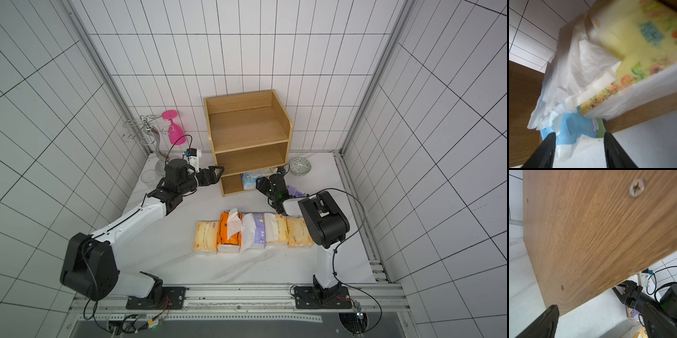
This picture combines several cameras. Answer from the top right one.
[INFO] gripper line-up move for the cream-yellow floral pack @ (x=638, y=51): 1 inch right; 3 inches up.
